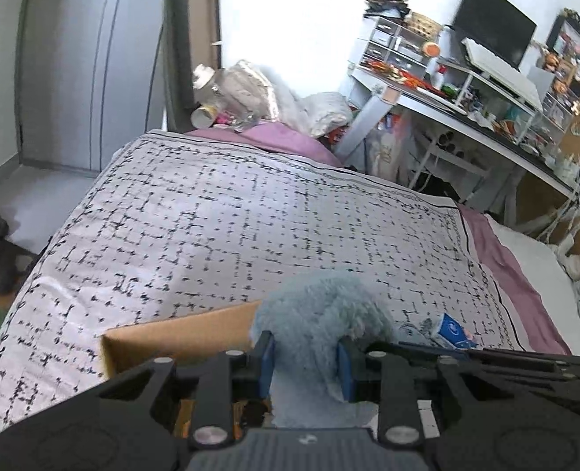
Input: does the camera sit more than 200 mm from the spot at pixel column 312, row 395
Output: no
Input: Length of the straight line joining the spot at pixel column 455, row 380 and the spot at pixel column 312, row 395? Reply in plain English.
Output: Between the spot at pixel column 455, row 380 and the spot at pixel column 312, row 395, the distance is 72 mm.
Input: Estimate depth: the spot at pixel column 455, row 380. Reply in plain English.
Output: From the viewpoint of this photo, the spot at pixel column 455, row 380 is 76 mm away.
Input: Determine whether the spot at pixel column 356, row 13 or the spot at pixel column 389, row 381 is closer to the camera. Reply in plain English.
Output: Weighing the spot at pixel column 356, row 13 against the spot at pixel column 389, row 381 for camera distance, the nearer is the spot at pixel column 389, row 381.
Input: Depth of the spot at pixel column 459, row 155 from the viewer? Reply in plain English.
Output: Along the camera's viewing axis, the spot at pixel column 459, row 155 is 1091 mm out.
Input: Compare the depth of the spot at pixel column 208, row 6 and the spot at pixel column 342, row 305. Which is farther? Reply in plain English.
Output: Between the spot at pixel column 208, row 6 and the spot at pixel column 342, row 305, the object deeper in the scene is the spot at pixel column 208, row 6.
